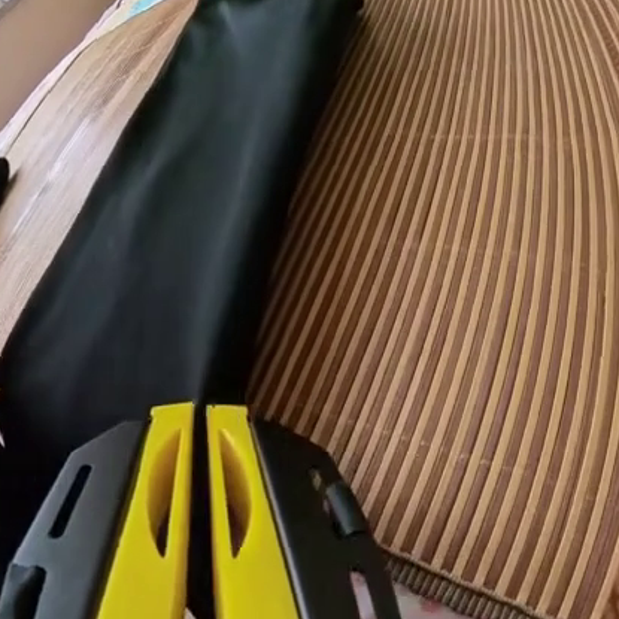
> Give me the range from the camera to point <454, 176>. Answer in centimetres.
About 20.1 cm
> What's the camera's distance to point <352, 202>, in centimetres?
About 21.7 cm
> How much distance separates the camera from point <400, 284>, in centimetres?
About 18.0 cm
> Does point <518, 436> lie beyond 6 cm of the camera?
Yes
